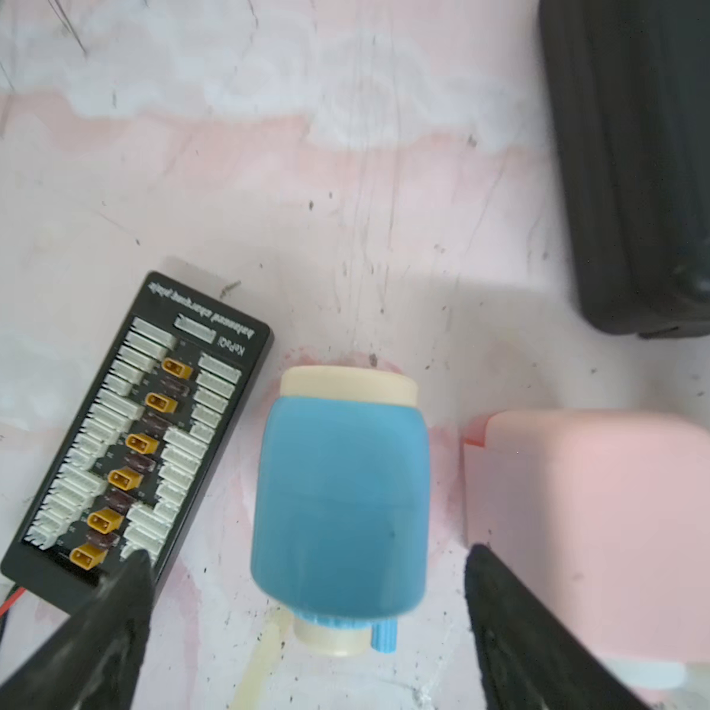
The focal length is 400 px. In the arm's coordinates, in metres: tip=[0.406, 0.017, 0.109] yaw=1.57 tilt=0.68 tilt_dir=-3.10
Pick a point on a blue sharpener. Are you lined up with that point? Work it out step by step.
Blue sharpener: at (339, 503)
Where the gripper would land if lowered straight down: (312, 552)
Offset right in the image ≈ 0.008 m
Offset up in the image ≈ 0.012 m
Image right, in the arm's axes = (cos(yaw), sin(yaw)) = (cos(1.57), sin(1.57)) = (0.001, 1.000)
Image up, in the arm's axes = (-sin(yaw), cos(yaw)) = (-1.000, 0.001)
Move = offset right × image right + offset up × image up = 0.008 × (0.001, 1.000) + 0.012 × (-1.000, 0.001) = (-0.012, 0.008) m
Goal = tip + move = (0.406, 0.017) + (-0.012, 0.008) = (0.394, 0.025) m
Length of the move = √((-0.012)² + 0.008²) = 0.014 m
Lined up (within 0.02 m)? 0.014 < 0.02, so yes
